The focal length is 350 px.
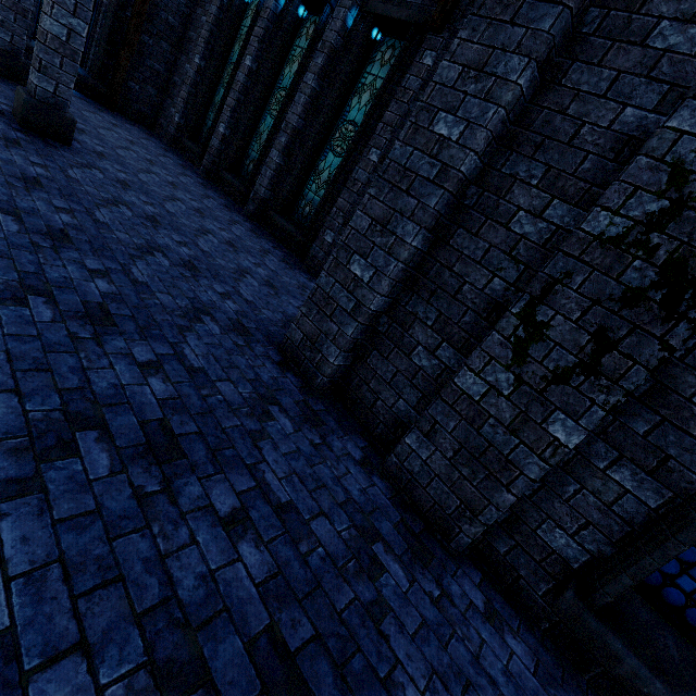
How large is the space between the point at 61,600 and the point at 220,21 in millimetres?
15652

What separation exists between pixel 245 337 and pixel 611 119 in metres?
3.94

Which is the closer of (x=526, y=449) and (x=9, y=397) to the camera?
(x=9, y=397)

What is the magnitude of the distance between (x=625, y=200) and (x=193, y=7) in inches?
637

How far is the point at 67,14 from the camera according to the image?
18.0 feet

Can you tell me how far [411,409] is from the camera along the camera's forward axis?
11.8ft

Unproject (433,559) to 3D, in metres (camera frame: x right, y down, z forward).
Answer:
(0.70, 1.73, 2.84)

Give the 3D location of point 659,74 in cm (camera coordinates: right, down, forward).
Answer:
(226, -199, 253)

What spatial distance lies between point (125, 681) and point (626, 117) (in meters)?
4.46

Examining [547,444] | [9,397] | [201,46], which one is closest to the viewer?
[9,397]

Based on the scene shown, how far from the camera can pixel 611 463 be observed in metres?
2.62

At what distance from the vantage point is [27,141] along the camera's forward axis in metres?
5.51

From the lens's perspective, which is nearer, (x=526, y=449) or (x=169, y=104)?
(x=526, y=449)

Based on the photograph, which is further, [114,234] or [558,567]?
[114,234]

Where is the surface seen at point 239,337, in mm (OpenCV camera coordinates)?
(-1270, -121, 4086)

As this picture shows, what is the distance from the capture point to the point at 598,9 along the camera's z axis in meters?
2.76

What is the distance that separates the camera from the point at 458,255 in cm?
335

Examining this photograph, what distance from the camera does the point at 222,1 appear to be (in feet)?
36.4

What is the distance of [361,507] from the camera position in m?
2.88

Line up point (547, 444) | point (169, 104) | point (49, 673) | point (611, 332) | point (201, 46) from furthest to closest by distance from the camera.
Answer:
point (169, 104)
point (201, 46)
point (547, 444)
point (611, 332)
point (49, 673)

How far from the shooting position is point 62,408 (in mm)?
2172

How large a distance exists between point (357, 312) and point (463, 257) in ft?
3.85

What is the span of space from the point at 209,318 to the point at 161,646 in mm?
3149
